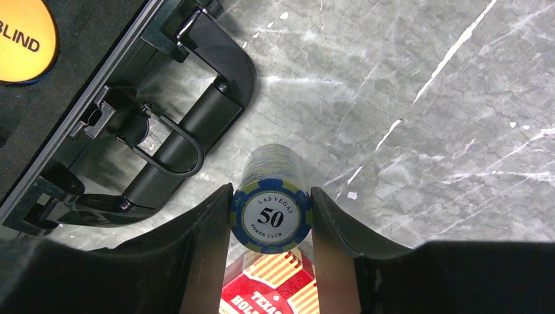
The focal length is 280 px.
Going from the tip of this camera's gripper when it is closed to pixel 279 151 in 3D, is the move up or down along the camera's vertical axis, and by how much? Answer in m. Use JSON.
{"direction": "up", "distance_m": 0.021}

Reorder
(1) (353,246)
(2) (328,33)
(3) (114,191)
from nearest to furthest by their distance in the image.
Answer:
(1) (353,246) < (2) (328,33) < (3) (114,191)

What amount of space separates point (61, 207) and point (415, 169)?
8.66 inches

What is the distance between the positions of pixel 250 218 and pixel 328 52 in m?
0.114

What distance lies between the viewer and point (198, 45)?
136 millimetres

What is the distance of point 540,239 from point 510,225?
3.1 centimetres

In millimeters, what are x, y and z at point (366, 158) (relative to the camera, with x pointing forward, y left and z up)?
(198, -59, -2)

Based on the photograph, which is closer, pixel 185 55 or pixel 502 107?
pixel 185 55

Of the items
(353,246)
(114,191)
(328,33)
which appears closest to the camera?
(353,246)

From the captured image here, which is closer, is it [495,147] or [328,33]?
[328,33]

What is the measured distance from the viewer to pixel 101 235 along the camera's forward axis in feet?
0.666

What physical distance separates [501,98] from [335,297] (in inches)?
7.60

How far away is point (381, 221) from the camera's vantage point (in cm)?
21.1

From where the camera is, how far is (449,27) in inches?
7.00

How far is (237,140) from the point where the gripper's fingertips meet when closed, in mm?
56

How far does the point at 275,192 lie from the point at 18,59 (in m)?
0.138

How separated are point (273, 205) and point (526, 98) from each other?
192mm

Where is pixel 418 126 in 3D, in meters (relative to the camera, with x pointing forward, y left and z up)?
(0.194, -0.093, 0.020)

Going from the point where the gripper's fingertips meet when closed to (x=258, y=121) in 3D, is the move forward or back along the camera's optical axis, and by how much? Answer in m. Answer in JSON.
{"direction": "forward", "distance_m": 0.038}

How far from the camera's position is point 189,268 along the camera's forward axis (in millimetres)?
79

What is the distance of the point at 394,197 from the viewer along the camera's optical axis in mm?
207

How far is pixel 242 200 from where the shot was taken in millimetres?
129

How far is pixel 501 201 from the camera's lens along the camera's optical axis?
0.212 m

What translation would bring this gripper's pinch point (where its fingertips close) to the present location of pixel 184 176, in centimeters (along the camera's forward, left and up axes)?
(2.0, 5.3, 0.6)

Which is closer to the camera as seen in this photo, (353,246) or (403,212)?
(353,246)

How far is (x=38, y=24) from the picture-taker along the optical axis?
13.0 centimetres

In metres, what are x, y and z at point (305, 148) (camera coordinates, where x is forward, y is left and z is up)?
(0.194, -0.016, 0.005)
